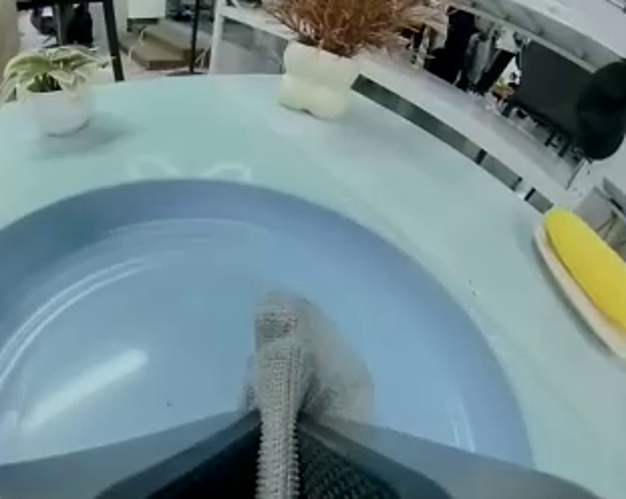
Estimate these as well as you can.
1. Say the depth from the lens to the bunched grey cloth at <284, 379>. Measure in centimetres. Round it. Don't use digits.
ten centimetres
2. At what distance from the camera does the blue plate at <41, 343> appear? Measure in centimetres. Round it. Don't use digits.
ten centimetres
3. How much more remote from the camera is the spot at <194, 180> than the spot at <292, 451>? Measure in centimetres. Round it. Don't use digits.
seven centimetres
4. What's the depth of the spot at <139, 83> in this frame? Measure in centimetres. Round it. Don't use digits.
thirty-two centimetres
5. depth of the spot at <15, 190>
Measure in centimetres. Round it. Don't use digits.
sixteen centimetres
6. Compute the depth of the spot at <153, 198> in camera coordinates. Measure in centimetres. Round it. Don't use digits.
fifteen centimetres
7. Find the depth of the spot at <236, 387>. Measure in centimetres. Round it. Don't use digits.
twelve centimetres
